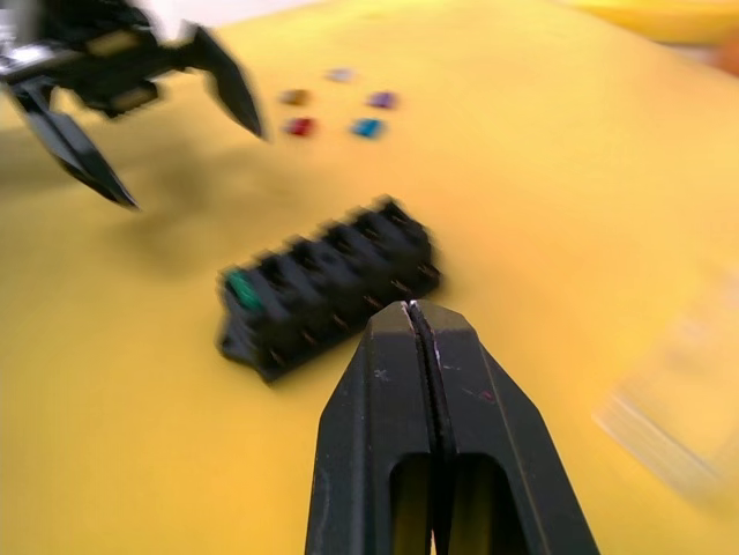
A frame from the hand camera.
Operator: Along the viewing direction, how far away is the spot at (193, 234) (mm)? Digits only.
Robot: 250
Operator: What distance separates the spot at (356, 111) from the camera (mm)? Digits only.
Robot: 330
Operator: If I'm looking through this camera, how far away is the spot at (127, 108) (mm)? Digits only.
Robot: 247
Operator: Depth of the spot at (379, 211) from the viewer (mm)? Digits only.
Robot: 212
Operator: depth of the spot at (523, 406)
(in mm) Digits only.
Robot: 67
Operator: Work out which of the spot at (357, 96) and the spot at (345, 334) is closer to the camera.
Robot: spot at (345, 334)
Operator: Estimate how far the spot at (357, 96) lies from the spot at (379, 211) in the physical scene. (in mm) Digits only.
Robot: 173
